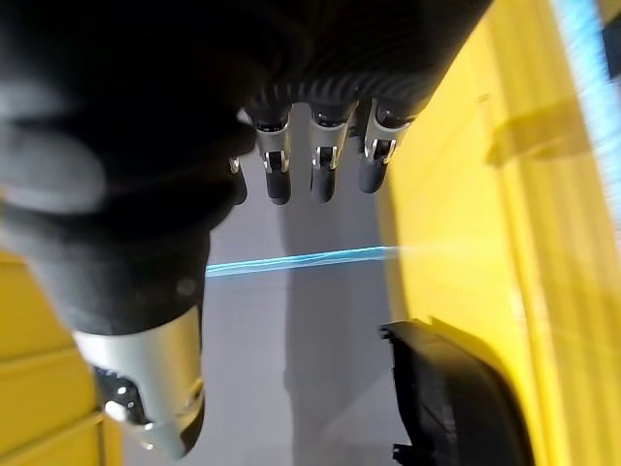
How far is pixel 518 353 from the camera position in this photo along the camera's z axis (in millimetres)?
224

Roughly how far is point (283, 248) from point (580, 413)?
0.795 meters

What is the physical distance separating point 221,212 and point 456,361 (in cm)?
26.2

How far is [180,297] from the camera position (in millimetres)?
73

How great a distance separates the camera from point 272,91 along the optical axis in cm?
7.2

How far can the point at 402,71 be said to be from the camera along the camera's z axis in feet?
0.236

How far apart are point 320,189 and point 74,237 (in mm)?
149

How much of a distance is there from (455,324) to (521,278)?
0.111 m

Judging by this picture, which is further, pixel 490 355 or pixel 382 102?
pixel 490 355

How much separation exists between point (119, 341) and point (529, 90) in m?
0.311

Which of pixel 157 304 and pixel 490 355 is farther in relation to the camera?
pixel 490 355

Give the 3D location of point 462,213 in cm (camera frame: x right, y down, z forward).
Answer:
(16.1, -3.3, 29.9)

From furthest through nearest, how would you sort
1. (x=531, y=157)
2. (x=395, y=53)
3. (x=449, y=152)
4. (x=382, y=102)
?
(x=449, y=152) > (x=531, y=157) > (x=382, y=102) > (x=395, y=53)

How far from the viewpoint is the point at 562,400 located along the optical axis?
0.653 feet

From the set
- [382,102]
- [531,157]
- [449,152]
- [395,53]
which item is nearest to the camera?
[395,53]

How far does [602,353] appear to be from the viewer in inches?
7.94

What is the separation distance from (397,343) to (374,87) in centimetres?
27.1

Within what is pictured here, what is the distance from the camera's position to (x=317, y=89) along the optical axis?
0.244 feet

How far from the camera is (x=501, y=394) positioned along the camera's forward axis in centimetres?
23.1

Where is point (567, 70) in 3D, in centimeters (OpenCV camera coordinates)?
(20.8, -13.8, 22.7)

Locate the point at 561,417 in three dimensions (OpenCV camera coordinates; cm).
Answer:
(17.6, 11.9, 19.8)

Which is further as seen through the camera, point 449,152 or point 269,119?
point 449,152

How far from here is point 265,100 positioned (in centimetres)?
8.4
